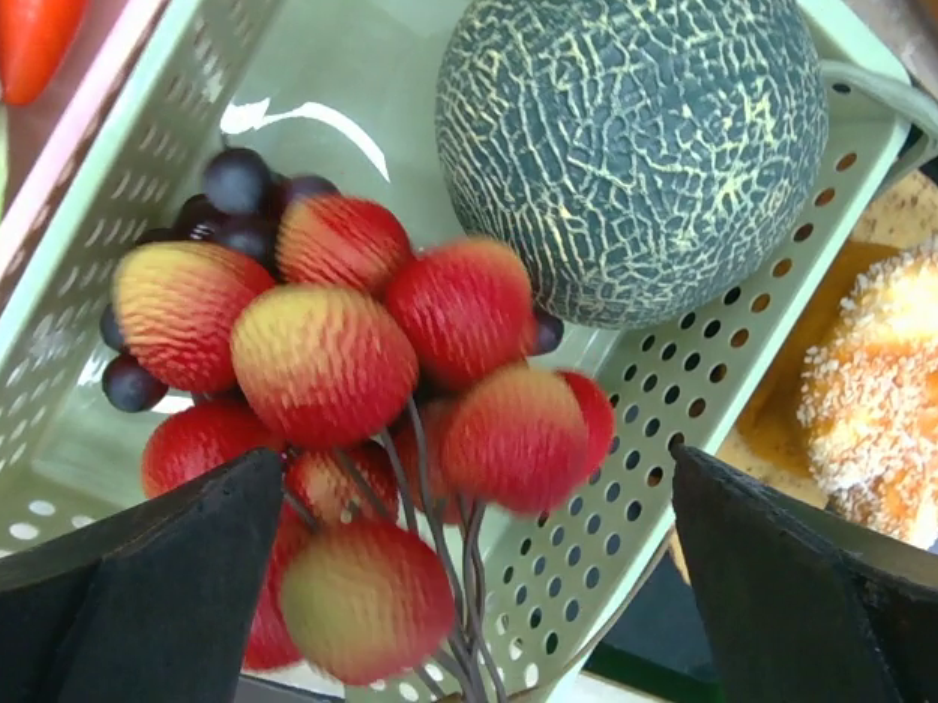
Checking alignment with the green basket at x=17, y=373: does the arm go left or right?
Left, as far as I can tell.
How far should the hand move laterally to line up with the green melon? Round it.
Maybe 4 cm right.
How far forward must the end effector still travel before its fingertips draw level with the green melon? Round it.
That'd be 6 cm.
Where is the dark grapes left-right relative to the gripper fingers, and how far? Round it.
About 7 cm left, I think.
